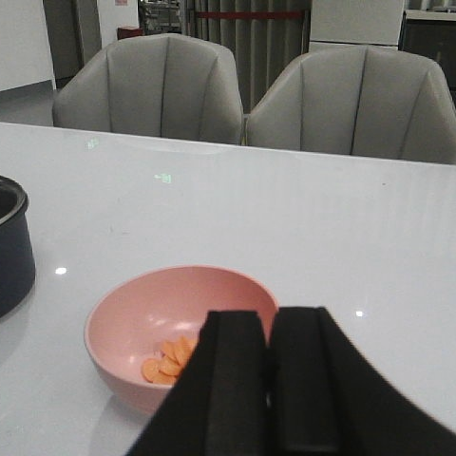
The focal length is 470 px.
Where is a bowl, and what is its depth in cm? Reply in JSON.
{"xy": [162, 304], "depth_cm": 40.2}
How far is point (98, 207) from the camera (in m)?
0.634
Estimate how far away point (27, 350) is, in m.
0.380
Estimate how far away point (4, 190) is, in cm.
46.9
